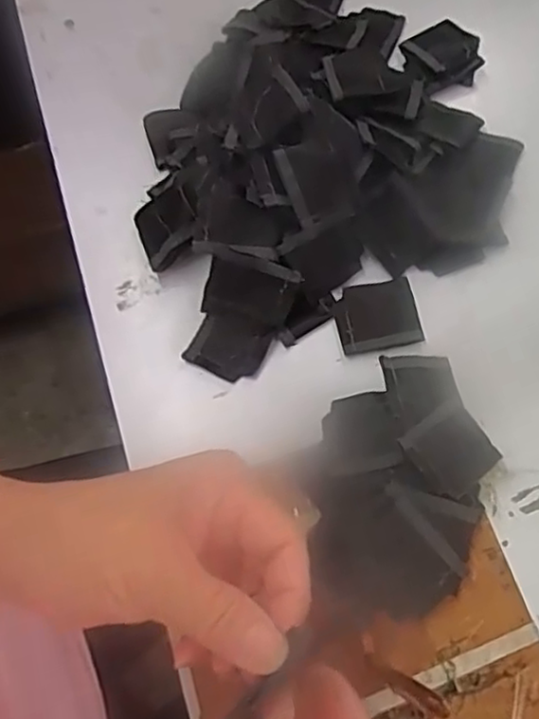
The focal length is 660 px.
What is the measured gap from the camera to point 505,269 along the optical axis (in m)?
0.44

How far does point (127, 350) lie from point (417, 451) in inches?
7.68

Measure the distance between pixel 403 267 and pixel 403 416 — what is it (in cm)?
11.1

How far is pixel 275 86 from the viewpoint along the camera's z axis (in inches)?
17.04

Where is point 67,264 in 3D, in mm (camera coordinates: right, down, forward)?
(-315, -158, 1130)

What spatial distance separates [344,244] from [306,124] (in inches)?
3.14

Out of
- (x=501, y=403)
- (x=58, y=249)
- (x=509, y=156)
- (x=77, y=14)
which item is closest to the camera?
(x=501, y=403)

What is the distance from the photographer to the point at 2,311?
1.22m

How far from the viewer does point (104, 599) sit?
23.6cm

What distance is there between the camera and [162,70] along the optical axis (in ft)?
1.75

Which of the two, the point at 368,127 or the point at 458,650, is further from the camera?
the point at 368,127

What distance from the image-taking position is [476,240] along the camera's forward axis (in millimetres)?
435

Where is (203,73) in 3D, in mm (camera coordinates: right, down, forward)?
(-48, -222, 513)

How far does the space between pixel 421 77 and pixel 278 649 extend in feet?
1.41

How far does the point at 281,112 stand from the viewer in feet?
1.38

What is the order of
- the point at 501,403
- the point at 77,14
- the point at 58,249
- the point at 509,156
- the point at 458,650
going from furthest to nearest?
the point at 58,249 → the point at 77,14 → the point at 509,156 → the point at 501,403 → the point at 458,650

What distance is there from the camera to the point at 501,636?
0.35 m

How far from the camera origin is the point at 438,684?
1.146ft

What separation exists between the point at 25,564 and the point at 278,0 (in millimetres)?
474

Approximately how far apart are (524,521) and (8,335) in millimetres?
1076

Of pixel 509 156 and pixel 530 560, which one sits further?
pixel 509 156

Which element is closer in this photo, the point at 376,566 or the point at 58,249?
the point at 376,566

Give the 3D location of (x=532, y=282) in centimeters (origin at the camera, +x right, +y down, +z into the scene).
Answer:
(18.4, -5.4, 43.2)
